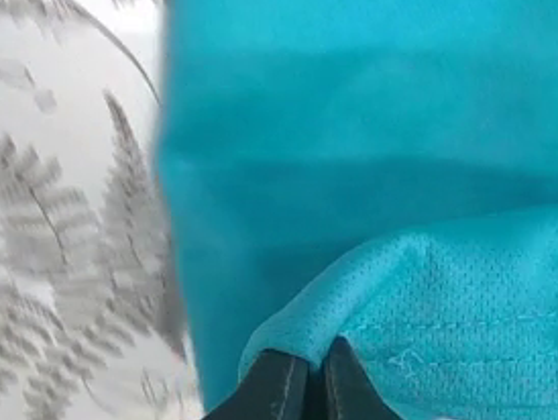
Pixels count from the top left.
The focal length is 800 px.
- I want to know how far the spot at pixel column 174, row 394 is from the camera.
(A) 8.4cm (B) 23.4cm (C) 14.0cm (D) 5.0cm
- (B) 23.4cm
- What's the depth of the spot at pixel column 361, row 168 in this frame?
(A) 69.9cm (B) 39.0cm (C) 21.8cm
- (C) 21.8cm
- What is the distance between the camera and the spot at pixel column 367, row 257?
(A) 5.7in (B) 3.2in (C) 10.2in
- (A) 5.7in
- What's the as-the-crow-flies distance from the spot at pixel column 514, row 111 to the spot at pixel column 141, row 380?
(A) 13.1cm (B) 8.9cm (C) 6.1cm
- (A) 13.1cm
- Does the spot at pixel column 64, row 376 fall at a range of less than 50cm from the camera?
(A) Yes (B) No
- (A) Yes
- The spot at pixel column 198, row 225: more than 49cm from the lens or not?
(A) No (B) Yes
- (A) No
